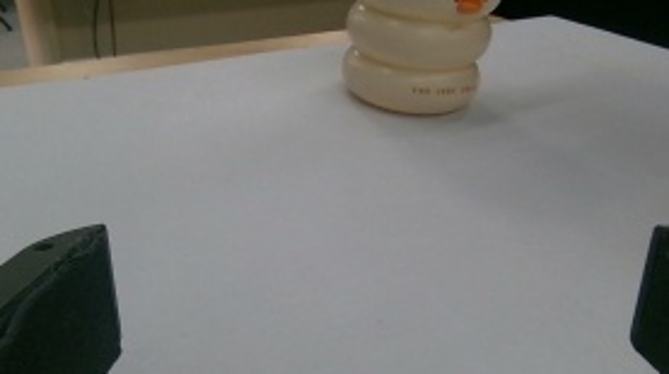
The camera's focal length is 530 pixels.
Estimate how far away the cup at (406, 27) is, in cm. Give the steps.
Actual size ≈ 9.8 cm
Endpoints: (348, 17), (489, 42)
Apparent size = √((489 - 348)² + (42 - 17)²) = 143 px
Distance = focal length · actual size / apparent size = 530 · 9.8 / 143 = 36.3 cm
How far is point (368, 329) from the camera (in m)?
0.20
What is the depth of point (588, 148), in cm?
35.9
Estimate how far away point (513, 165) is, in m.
0.33
